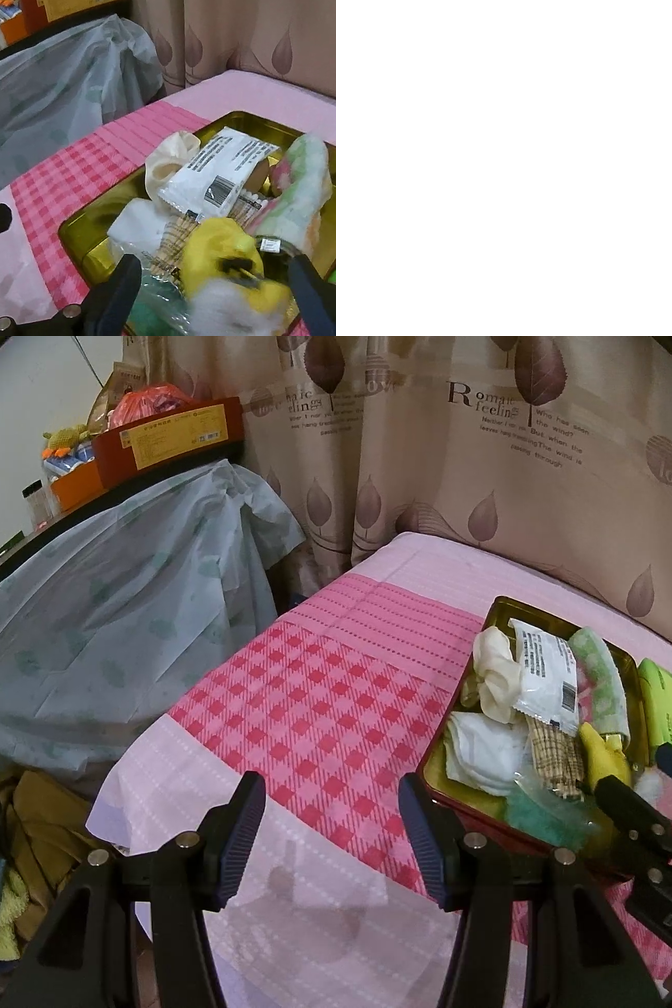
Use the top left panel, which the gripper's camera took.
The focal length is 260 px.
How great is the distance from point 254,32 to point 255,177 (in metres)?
0.397

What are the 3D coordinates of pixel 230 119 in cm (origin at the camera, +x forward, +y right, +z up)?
(28.8, 7.0, 5.6)

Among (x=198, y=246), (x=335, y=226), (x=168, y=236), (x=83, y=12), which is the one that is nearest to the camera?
(x=198, y=246)

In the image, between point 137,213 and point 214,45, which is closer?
point 137,213

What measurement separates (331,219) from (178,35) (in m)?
0.507

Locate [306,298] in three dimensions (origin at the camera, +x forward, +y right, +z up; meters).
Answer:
(0.075, 0.048, -0.047)

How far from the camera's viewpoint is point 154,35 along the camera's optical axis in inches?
22.35

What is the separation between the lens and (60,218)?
0.277 meters

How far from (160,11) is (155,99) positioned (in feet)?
1.409

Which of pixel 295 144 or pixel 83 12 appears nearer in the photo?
pixel 295 144

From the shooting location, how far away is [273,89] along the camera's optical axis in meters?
0.438

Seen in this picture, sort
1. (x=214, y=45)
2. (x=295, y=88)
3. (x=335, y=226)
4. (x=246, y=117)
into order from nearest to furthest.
(x=335, y=226) → (x=246, y=117) → (x=295, y=88) → (x=214, y=45)

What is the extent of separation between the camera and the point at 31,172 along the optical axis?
0.364 m

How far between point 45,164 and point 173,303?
31.3cm

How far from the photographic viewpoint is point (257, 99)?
414 mm

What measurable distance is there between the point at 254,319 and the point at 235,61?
557mm

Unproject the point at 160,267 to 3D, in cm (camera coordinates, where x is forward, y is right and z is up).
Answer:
(15.5, -0.6, -6.1)

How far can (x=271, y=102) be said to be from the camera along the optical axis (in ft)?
1.303

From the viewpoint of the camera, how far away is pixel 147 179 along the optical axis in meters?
0.208

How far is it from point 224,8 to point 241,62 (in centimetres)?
13.0

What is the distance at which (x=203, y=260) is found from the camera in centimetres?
12.6

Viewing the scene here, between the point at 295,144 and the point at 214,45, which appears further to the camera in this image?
the point at 214,45

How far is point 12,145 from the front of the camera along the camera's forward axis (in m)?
0.704
